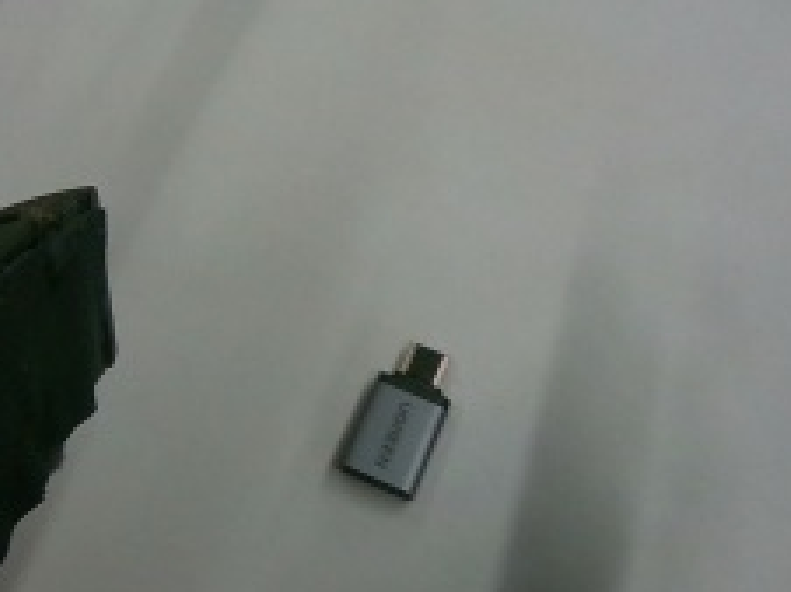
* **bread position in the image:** not in the image
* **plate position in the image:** not in frame
